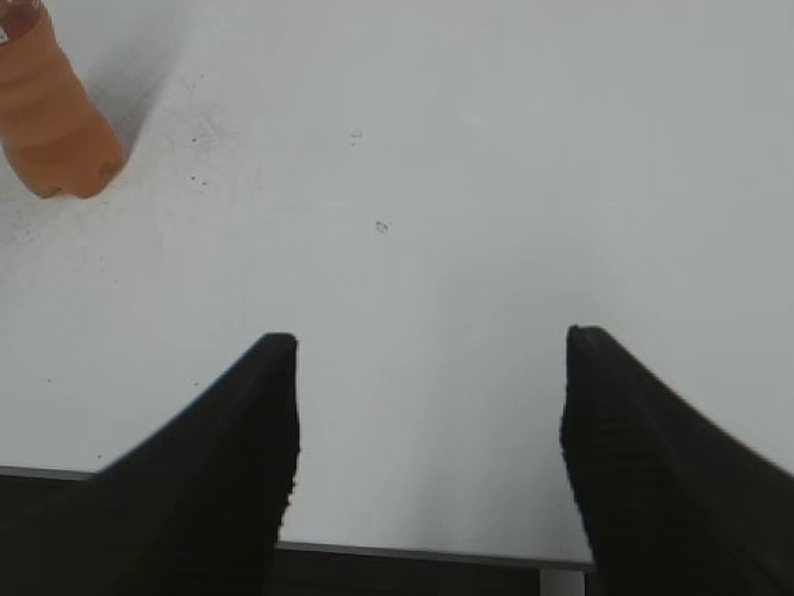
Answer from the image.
(1) In the left-right direction, how far is the label at pixel (19, 2) from the fingers, in m?
Solution: 0.203 left
(2) How far vertically does the label at pixel (19, 2) sit from the gripper's forward line, in the gripper's own frame, in m?
Solution: 0.043 up
(3) Along the approach vector, what's the offset from the TCP to the label at pixel (19, 2), in m? Just the number.
Solution: 0.266
